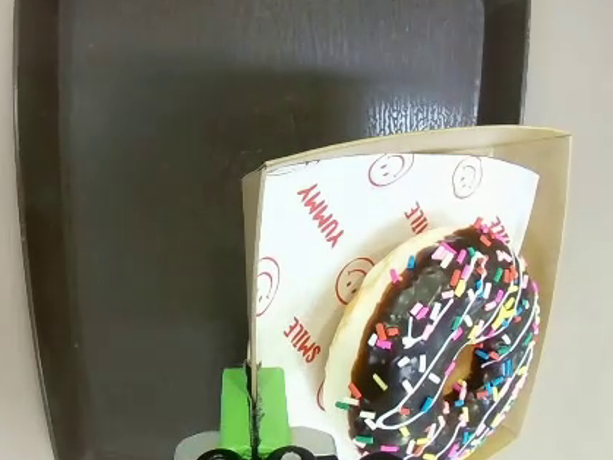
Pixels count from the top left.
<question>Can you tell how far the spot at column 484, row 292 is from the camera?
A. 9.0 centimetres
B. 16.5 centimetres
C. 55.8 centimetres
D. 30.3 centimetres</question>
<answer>B</answer>
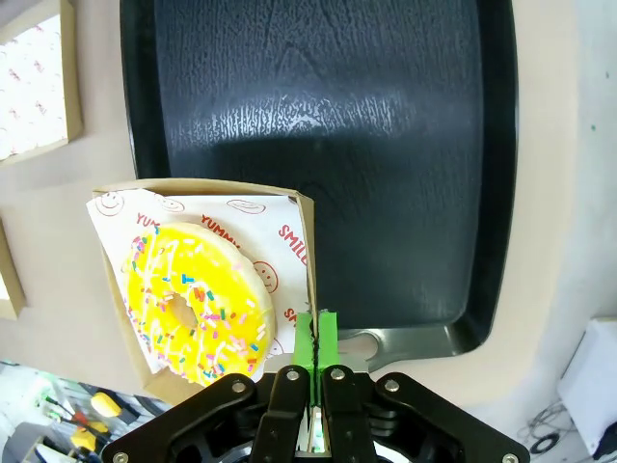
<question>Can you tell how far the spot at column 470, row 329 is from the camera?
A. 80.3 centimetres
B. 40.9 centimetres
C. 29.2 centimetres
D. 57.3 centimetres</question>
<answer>C</answer>
